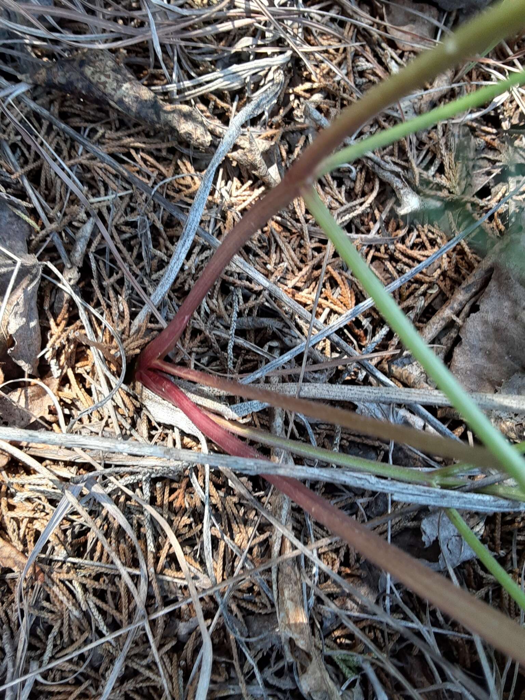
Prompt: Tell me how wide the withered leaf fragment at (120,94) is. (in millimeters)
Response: Just about 8 millimeters.

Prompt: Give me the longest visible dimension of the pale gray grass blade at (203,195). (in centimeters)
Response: Maybe 6.4 centimeters.

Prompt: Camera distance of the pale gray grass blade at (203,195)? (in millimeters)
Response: The depth is 134 millimeters.

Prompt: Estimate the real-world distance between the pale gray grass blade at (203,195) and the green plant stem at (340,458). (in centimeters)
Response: approx 6.4 centimeters

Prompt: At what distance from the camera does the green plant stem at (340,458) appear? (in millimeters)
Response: Looks like 114 millimeters.

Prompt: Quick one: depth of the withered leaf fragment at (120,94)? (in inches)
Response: Its depth is about 5.1 inches.

